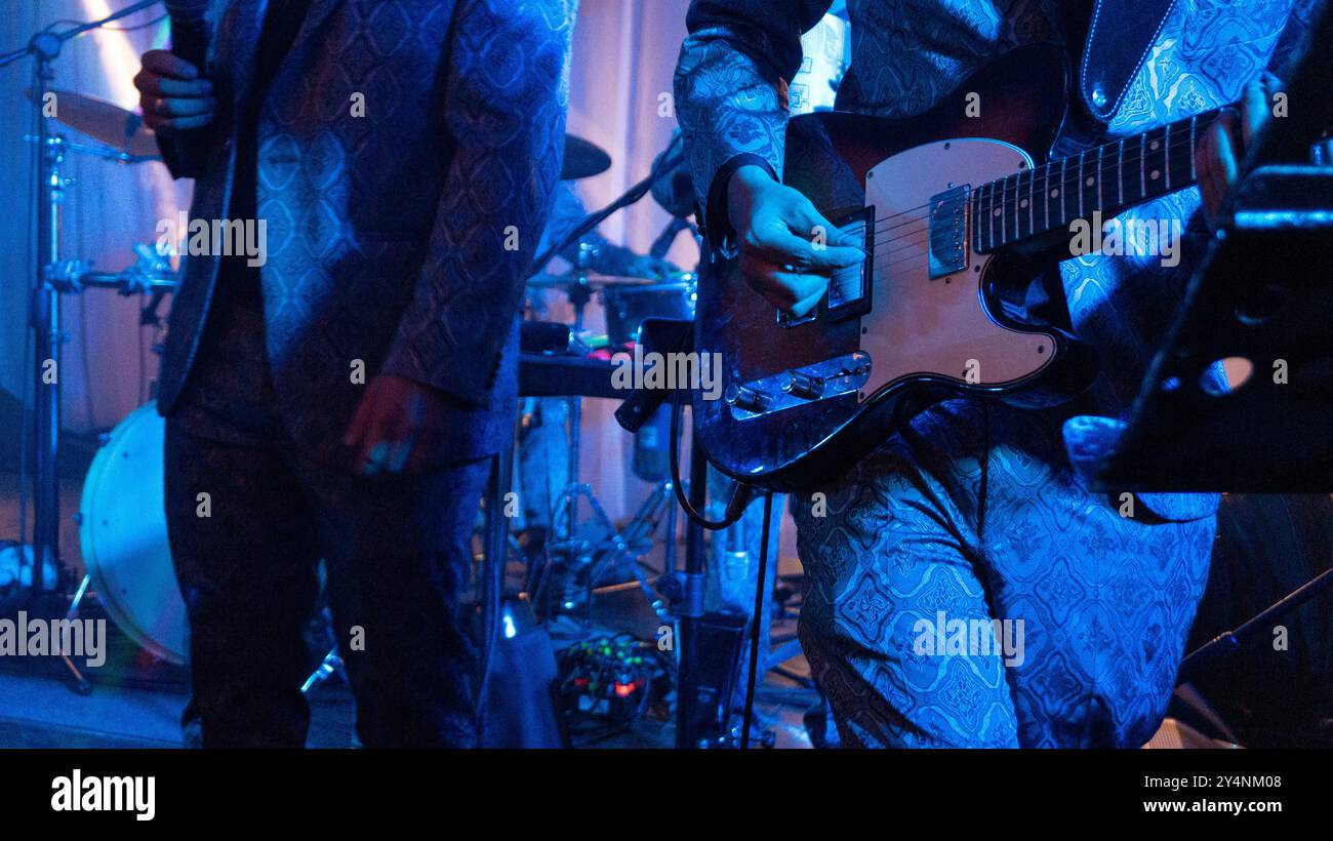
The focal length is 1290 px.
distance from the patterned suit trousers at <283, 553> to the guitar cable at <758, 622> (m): 0.59
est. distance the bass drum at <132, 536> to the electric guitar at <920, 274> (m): 2.41
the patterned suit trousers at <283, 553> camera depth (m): 1.60
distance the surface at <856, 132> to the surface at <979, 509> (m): 0.43
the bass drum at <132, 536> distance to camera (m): 3.11
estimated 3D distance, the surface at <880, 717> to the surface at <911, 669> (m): 0.06
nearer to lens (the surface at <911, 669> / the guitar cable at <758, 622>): surface at <911, 669>
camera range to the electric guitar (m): 1.29
